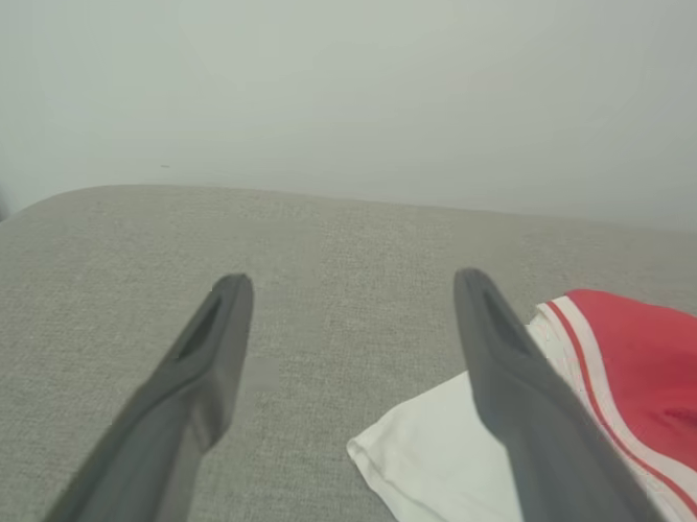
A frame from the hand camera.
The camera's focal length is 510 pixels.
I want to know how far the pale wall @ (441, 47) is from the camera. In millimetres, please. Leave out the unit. 553
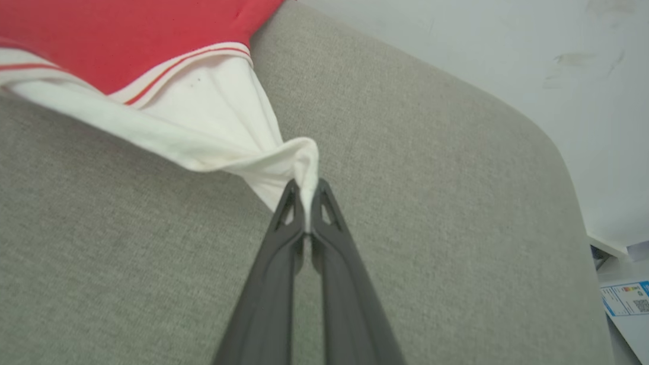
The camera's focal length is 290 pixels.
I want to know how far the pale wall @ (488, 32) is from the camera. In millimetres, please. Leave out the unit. 428
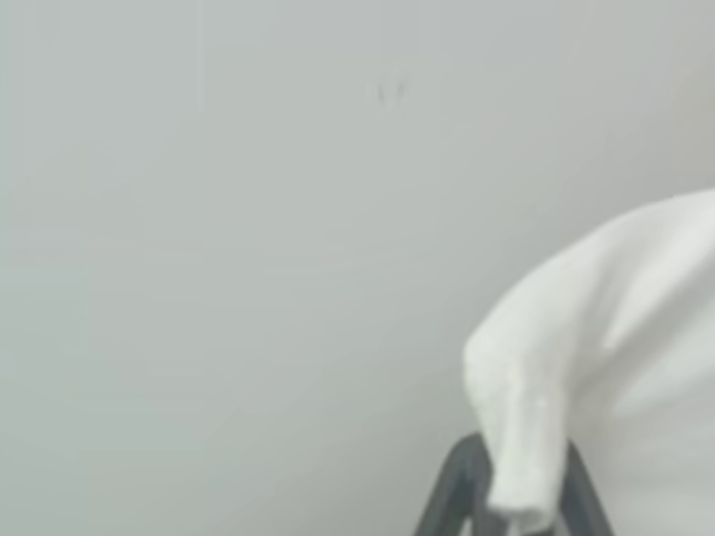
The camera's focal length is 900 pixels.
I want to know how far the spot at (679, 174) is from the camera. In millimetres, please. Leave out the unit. 574
